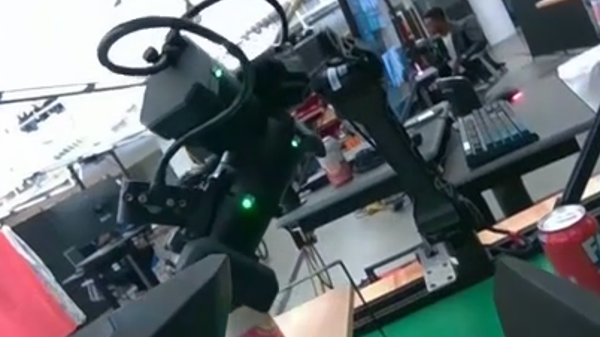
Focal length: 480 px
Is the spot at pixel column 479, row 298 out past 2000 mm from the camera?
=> No.
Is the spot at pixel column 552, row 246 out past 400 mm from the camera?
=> Yes.
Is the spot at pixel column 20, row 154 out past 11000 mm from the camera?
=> No.
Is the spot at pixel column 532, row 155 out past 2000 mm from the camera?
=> No.
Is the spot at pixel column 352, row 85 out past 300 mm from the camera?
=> Yes.
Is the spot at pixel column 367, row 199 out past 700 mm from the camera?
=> Yes.
